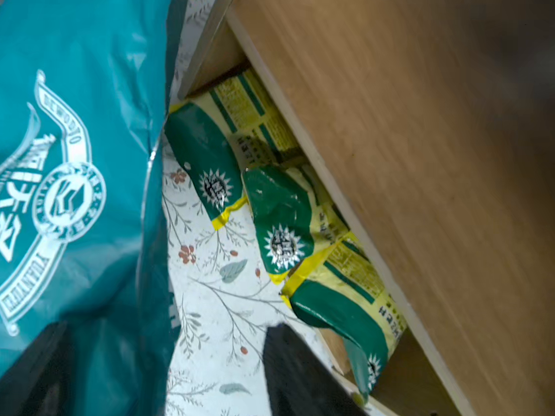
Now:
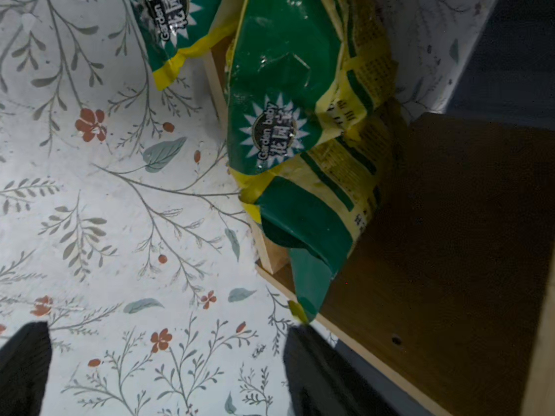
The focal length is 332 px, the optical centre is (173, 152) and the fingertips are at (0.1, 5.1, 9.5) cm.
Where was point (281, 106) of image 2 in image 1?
[281, 230]
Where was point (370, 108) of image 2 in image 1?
[347, 226]
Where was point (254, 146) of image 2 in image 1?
[274, 256]
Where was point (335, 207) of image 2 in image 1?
[356, 300]
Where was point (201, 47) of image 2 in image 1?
[239, 203]
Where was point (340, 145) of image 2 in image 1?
[358, 256]
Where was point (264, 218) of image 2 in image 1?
[295, 306]
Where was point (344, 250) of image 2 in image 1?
[377, 338]
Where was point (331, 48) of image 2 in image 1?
[300, 196]
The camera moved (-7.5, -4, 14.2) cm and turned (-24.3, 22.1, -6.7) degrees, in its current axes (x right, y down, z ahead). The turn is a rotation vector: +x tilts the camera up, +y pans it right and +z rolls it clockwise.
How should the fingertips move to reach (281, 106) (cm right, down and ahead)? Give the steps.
Same point in image 1: (281, 230)
Lens distortion: small
With the camera's turn undone = (281, 230) rotated by (24.3, -22.1, 6.7) degrees = (146, 89)
Shift in x = 146 - 281 = -135 px
Pixels from centre = 146 - 173 = -27 px
Depth = (focal length · move right - pixels from centre · move ahead) / shift = (332 · (-7.5) - (-27) · 14.2) / (-135) = (-2490 - (-383.4)) / (-135) = -2106.6 / (-135) = 15.6 cm
Right of the camera = (x - centre x) · depth / focal length = (281 - 173) · 15.6 / 332 = 5.1 cm
Down from the camera = (y - centre y) · depth / focal length = (106 - 152) · 15.6 / 332 = -2.2 cm
Offset = (right, down, depth) - fingertips = (5.1, -2.2, 15.6) - (0.1, 5.1, 9.5) = (5.0, -7.3, 6.1) cm
Is that point where the fingertips would close? no
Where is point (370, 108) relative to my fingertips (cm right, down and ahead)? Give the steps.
Same point in image 1: (347, 226)
Lens distortion: small
With the camera's turn undone = (347, 226) rotated by (24.3, -22.1, 6.7) degrees = (203, 92)
Shift in x = 203 - 370 = -167 px
Pixels from centre = 203 - 173 = 30 px
Depth = (focal length · move right - pixels from centre · move ahead) / shift = (332 · (-7.5) - 30 · 14.2) / (-167) = (-2490 - 426) / (-167) = -2916 / (-167) = 17.5 cm
Right of the camera = (x - centre x) · depth / focal length = (370 - 173) · 17.5 / 332 = 10.4 cm
Down from the camera = (y - centre y) · depth / focal length = (108 - 152) · 17.5 / 332 = -2.3 cm
Offset = (right, down, depth) - fingertips = (10.4, -2.3, 17.5) - (0.1, 5.1, 9.5) = (10.3, -7.4, 8.0) cm
Is that point where the fingertips would close? no
